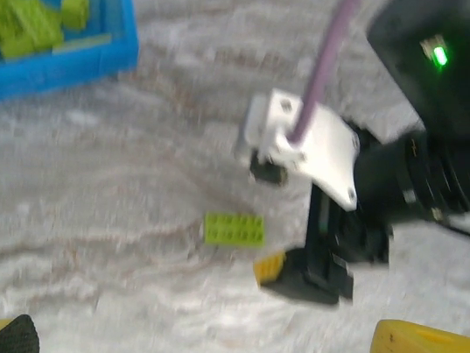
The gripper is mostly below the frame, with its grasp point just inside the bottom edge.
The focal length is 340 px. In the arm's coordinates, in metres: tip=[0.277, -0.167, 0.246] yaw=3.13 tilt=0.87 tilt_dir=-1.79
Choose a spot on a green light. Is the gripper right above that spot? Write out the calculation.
Green light: pixel (438, 56)
Where the gripper would land: (138, 349)
Gap right in the image: about 0.093 m
Gap up in the image: about 0.104 m
Image right, in the arm's axes = (cos(yaw), sin(yaw)) = (cos(3.13), sin(3.13)) = (-1.000, 0.012)
Image up, in the arm's axes = (-sin(yaw), cos(yaw)) = (-0.012, -1.000)
Move = gap right * image right + gap up * image up = 0.093 * (-1.000, 0.012) + 0.104 * (-0.012, -1.000) = (-0.094, -0.103) m
Target = tip + move = (0.277, -0.167) + (-0.094, -0.103) = (0.183, -0.270) m
Distance to move = sqrt((-0.094)^2 + (-0.103)^2) = 0.139 m
Lined up (within 0.02 m)? 0.139 >= 0.02, so no
